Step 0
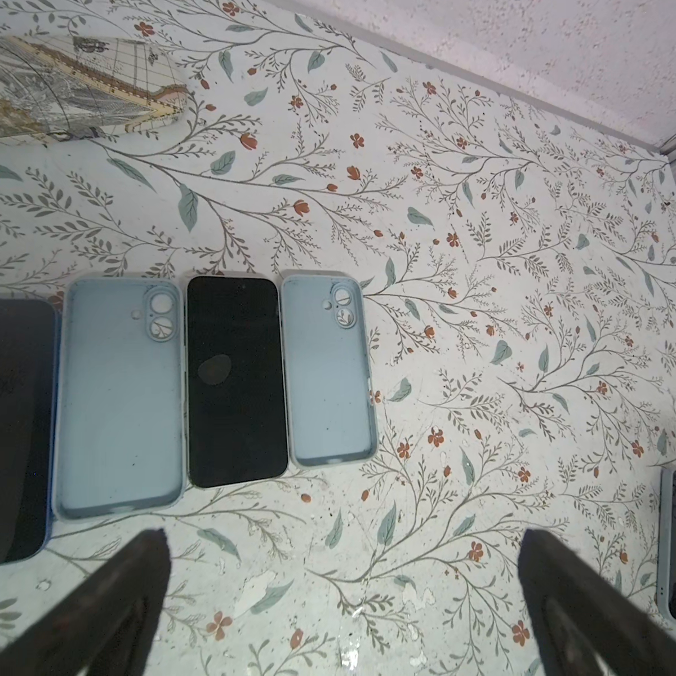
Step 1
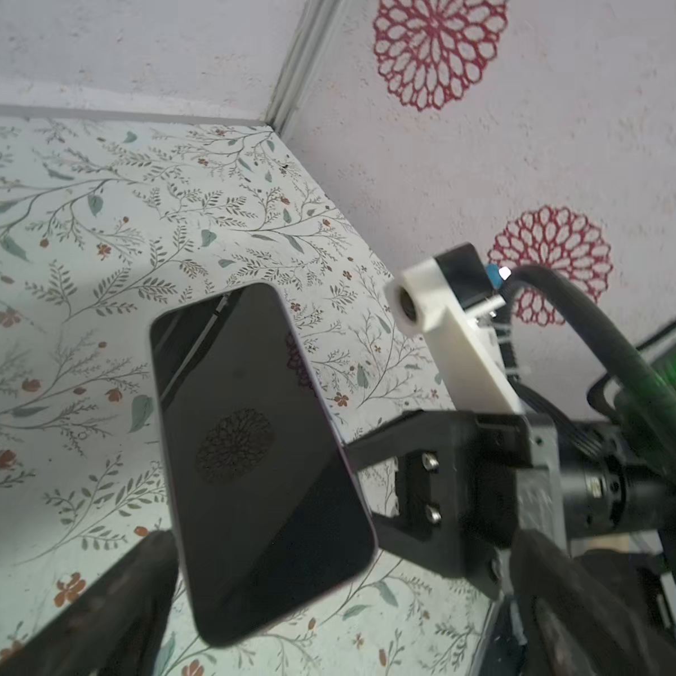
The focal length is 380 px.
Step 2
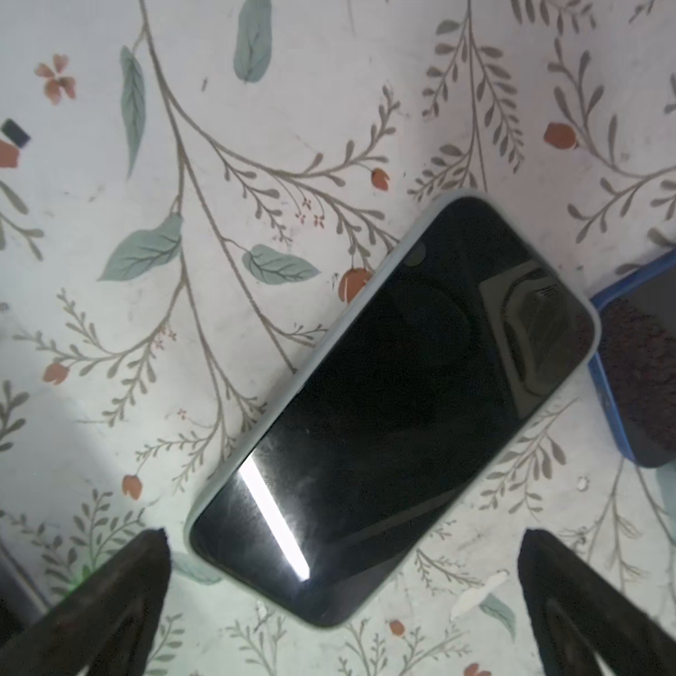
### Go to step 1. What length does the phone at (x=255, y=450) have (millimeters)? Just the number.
130

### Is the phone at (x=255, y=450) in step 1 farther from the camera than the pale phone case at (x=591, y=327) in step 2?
yes

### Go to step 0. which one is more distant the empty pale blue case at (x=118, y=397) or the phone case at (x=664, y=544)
phone case

